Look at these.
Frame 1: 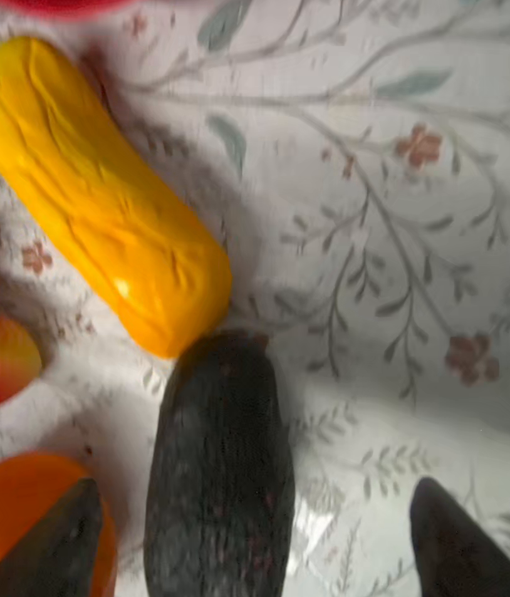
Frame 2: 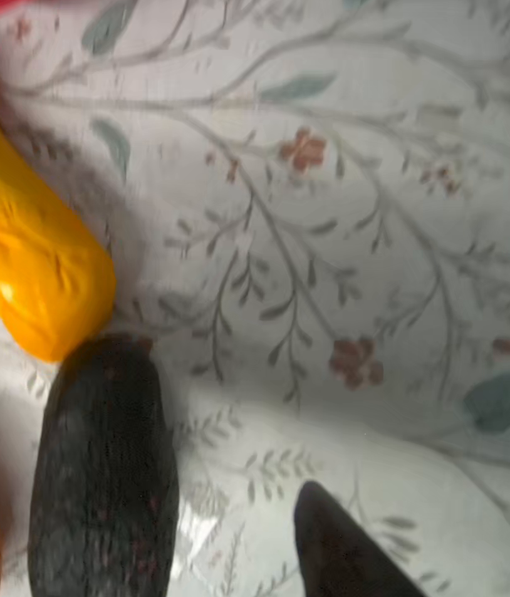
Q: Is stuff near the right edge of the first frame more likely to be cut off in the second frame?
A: no
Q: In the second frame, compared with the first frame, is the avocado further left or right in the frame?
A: left
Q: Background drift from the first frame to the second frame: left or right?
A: left
